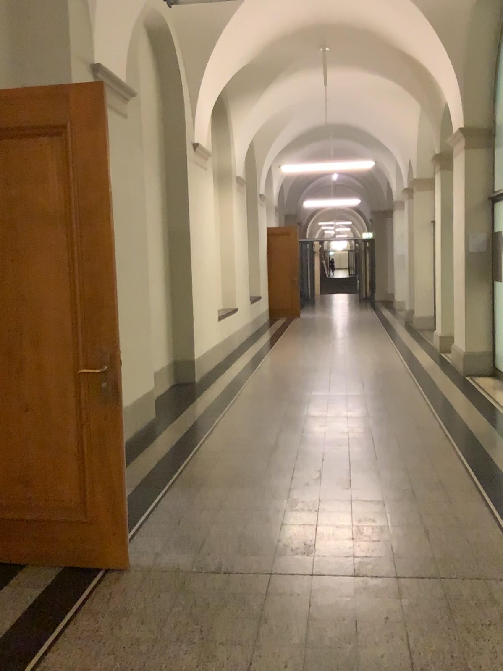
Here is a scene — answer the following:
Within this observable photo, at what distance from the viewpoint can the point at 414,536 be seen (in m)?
3.63

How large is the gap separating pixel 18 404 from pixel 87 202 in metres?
1.07

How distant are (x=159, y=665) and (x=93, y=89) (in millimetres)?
2499

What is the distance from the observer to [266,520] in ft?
12.9

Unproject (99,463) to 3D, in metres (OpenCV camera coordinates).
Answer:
(-0.74, 0.62, 3.32)

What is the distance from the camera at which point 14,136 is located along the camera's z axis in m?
3.27

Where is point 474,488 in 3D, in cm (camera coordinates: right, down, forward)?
(141, 97, 427)

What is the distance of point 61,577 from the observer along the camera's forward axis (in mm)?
3305

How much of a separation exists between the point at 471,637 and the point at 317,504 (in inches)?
60.4

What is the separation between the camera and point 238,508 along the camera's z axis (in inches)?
163

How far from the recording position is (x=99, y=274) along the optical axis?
3230 mm

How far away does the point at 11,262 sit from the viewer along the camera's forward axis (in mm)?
3342

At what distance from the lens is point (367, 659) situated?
257cm

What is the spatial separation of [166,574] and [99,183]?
190 centimetres

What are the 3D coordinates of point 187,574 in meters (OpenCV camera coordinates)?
(-0.30, 1.15, 3.29)

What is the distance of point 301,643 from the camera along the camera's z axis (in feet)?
8.82

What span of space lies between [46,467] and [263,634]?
4.52 feet

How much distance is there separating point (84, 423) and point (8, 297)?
28.7 inches
